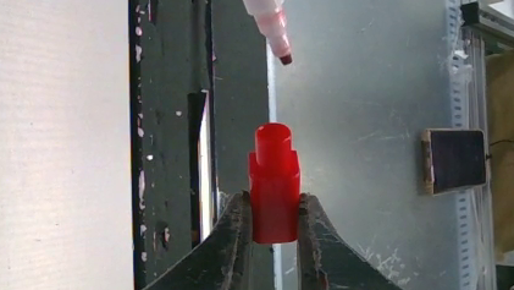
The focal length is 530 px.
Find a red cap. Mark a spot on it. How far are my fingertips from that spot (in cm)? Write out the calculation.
Where the fingertips would meet: pixel (276, 204), depth: about 14.9 cm
Red cap: pixel (274, 167), depth: about 12.9 cm
Forward = object depth - fingertip depth = 12.9 - 14.9 = -2.0 cm
Right of the fingertips: about 0.0 cm
Down from the fingertips: about -1.2 cm
Total distance = sqrt(forward^2 + right^2 + down^2) = sqrt((-2.0)^2 + 0.0^2 + (-1.2)^2) = 2.3 cm
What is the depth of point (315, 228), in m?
0.113
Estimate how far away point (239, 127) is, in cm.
40.7
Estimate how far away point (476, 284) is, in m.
0.701
